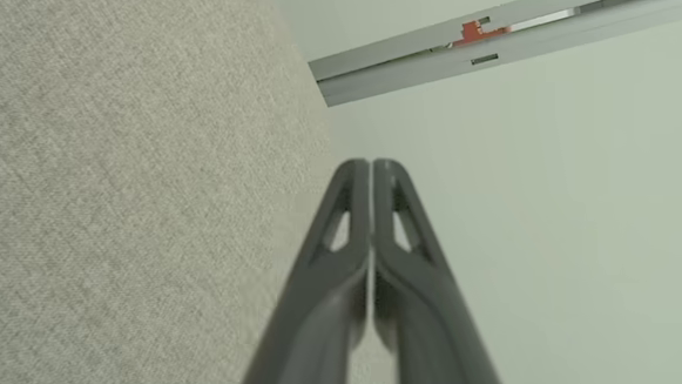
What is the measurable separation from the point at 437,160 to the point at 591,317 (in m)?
0.412

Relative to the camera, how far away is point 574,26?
693 millimetres

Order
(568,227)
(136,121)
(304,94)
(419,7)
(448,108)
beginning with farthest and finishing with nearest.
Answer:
1. (568,227)
2. (448,108)
3. (419,7)
4. (304,94)
5. (136,121)

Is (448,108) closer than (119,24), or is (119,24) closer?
(119,24)

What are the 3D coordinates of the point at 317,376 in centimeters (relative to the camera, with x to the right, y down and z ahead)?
(-0.3, 2.2, 6.9)

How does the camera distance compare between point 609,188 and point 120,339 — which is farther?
point 609,188

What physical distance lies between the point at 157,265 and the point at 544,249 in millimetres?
794

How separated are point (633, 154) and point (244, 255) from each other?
2.249ft

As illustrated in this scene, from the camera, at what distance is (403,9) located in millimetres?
713

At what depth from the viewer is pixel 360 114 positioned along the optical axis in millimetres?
820

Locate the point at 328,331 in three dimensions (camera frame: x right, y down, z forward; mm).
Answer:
(-1, 17, 72)

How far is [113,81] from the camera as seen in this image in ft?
0.733

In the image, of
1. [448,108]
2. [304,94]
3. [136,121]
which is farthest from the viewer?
[448,108]

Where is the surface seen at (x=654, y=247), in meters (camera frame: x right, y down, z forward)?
(0.487, 0.085, 0.877)

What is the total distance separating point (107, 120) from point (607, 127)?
721 millimetres

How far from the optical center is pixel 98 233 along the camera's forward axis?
20.5 cm

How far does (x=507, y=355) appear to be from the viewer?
3.516 ft

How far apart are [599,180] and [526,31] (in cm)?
26.0

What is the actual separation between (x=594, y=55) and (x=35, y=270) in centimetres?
71.0

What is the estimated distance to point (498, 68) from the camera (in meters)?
0.746

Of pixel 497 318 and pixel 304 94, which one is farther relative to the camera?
pixel 497 318

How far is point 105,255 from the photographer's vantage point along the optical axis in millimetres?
207

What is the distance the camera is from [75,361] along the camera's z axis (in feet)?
0.622
